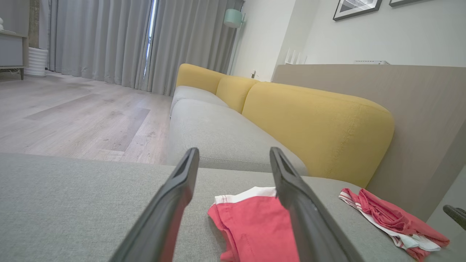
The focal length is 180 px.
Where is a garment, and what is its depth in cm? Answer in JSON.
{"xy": [405, 226], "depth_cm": 32.7}
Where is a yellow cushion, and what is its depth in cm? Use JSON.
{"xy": [334, 127], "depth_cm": 75.0}
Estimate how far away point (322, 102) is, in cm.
84.4
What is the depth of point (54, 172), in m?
0.287
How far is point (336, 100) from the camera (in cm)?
79.5
